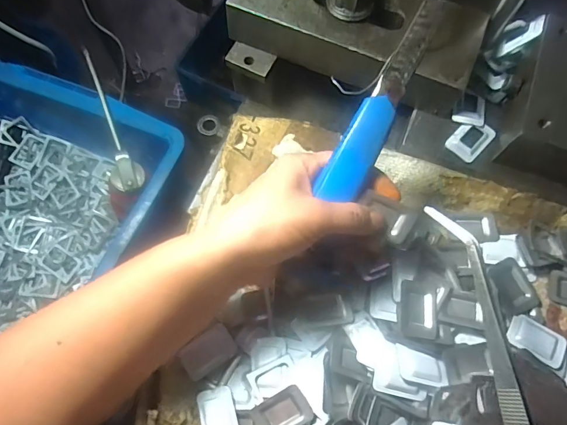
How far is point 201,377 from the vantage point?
0.963 ft

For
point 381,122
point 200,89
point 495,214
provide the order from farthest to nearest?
point 200,89 > point 495,214 > point 381,122

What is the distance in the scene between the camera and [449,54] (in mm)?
324

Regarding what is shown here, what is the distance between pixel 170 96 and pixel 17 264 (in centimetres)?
95.2

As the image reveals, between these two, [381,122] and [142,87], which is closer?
[381,122]

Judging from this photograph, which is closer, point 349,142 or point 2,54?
point 349,142

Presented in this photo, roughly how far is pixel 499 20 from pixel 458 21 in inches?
1.69

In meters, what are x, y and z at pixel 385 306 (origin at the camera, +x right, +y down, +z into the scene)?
(0.076, 0.070, 0.305)

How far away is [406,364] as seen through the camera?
27.3 centimetres

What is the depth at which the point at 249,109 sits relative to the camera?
0.424 meters

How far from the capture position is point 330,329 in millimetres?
296

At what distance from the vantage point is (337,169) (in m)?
0.265

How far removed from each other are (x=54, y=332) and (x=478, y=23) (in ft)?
1.241

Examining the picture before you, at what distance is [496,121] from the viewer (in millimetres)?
349

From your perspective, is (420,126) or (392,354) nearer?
(392,354)

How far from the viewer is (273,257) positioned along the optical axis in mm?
238

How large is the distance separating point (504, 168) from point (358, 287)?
0.509 ft

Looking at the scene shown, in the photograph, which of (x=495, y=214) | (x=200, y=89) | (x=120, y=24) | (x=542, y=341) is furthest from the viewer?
(x=120, y=24)

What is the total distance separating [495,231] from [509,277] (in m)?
0.038

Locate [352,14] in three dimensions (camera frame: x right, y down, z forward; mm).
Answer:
(54, -154, 323)

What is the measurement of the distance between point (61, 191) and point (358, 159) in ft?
1.542

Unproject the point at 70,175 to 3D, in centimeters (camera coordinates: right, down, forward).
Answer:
(-30.4, -5.2, 57.7)

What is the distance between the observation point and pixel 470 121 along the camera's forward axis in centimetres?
34.3
